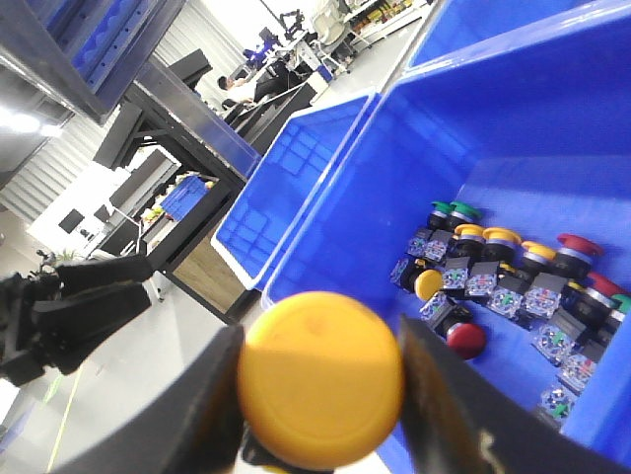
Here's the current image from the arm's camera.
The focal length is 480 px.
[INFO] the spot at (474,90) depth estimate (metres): 0.500
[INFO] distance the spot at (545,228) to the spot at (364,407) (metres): 0.453
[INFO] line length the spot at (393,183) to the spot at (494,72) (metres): 0.195
